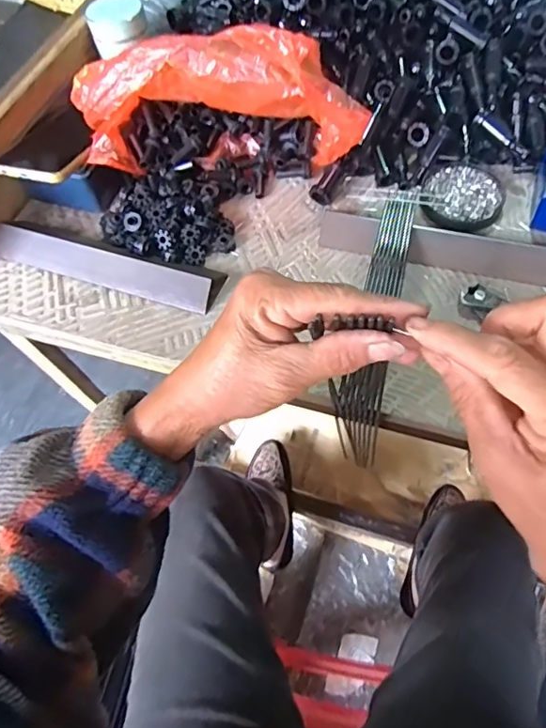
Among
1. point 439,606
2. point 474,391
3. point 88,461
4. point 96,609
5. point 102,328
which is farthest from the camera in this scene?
point 439,606

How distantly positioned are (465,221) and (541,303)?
0.335 m

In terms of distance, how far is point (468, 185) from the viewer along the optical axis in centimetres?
54.2

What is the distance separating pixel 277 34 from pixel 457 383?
348 millimetres

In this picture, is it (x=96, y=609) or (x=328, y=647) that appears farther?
(x=328, y=647)

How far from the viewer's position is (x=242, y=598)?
0.597 meters

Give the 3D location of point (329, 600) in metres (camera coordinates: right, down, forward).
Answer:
(0.117, 0.463, 1.134)

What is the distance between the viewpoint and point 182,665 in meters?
0.556

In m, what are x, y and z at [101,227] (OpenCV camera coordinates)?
(-0.180, -0.146, 0.566)

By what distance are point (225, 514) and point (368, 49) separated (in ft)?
1.832

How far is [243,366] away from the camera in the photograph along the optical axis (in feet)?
0.835

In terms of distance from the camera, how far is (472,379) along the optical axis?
0.771 ft

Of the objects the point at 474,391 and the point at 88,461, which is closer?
the point at 474,391

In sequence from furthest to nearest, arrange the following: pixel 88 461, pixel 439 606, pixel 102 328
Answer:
1. pixel 439 606
2. pixel 102 328
3. pixel 88 461

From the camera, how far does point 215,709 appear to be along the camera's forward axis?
54.8 centimetres

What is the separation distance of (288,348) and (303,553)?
1000 millimetres

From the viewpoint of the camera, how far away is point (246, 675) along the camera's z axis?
0.558m

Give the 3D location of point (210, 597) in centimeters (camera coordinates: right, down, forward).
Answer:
(-6.0, 23.2, 58.5)

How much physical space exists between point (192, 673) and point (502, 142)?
2.007 ft

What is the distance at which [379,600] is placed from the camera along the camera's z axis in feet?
3.659

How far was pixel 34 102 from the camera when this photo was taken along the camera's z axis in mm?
566

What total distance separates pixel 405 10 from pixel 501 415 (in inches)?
20.44

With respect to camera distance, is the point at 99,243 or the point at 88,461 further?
the point at 99,243
